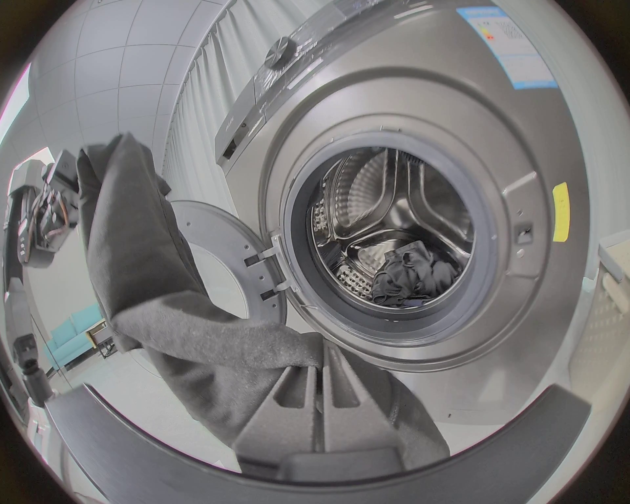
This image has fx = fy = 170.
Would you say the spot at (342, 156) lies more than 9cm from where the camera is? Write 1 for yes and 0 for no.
1
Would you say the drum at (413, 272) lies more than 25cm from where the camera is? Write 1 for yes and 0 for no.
1
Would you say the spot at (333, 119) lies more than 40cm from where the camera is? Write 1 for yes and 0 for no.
0
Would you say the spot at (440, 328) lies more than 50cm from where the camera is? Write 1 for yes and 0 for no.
0
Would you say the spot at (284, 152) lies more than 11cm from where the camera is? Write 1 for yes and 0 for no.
1
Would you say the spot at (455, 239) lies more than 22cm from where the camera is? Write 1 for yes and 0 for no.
1
